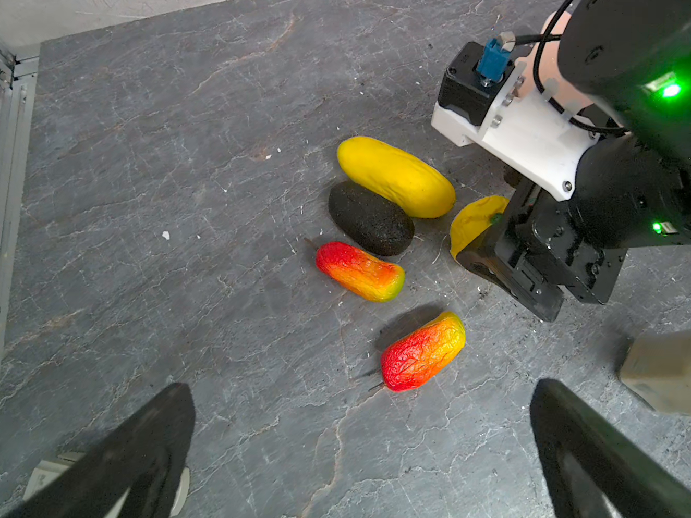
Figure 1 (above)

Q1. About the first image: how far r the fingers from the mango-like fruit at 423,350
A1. ~20.1 cm.

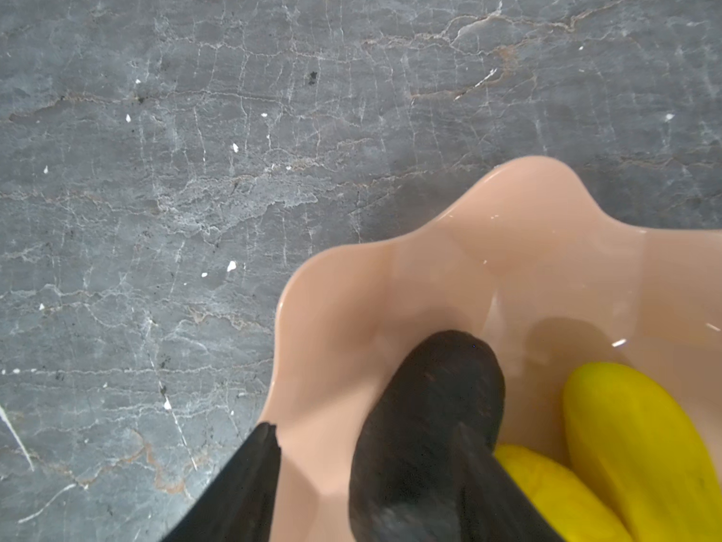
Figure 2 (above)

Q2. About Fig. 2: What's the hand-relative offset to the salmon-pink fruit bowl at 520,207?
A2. Right by 6.3 cm, up by 4.4 cm, forward by 6.3 cm.

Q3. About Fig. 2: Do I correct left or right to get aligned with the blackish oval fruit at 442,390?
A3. Right.

